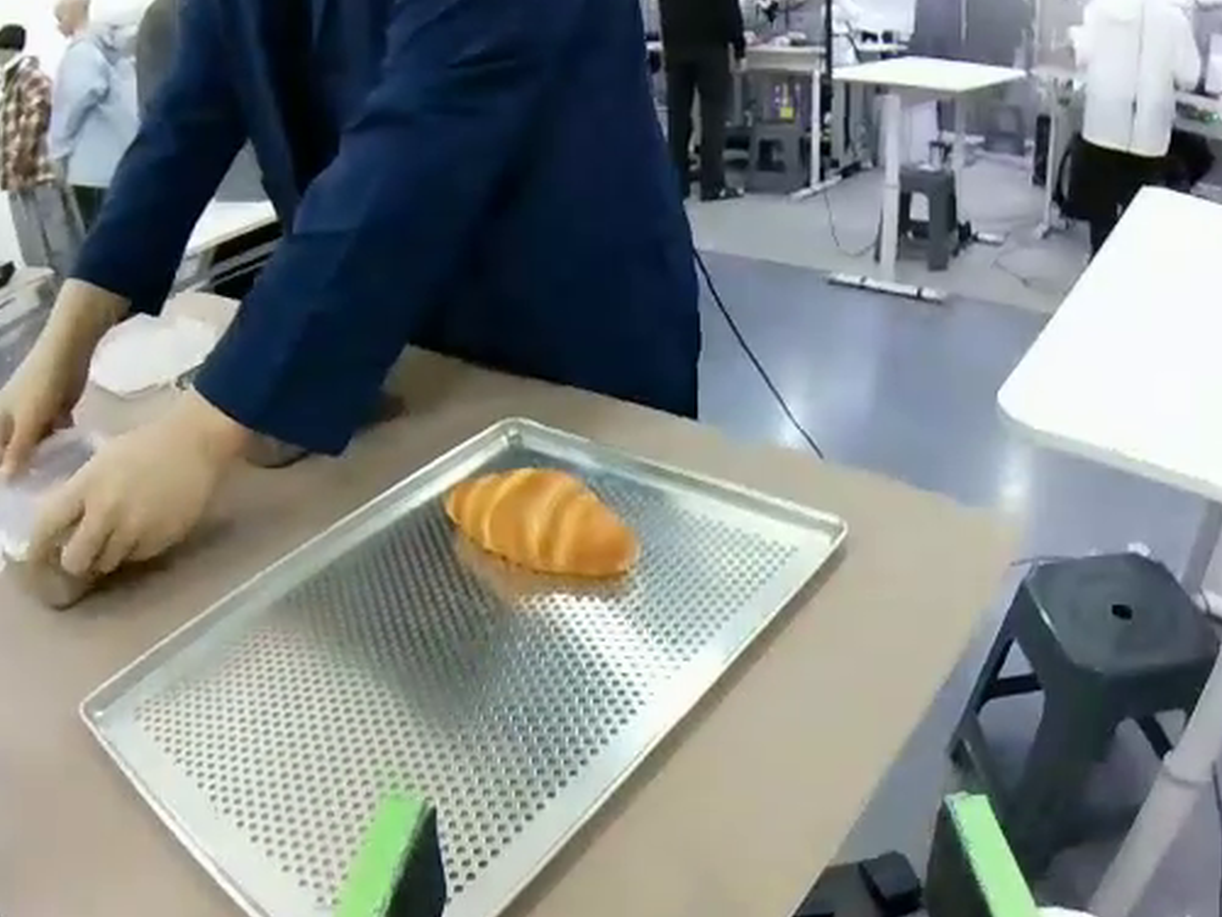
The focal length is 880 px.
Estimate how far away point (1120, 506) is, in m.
2.158
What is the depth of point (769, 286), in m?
3.431
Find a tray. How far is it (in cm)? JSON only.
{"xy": [393, 657], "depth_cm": 49.4}
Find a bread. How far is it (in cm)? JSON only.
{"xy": [540, 520], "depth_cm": 53.4}
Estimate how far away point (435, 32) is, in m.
0.505
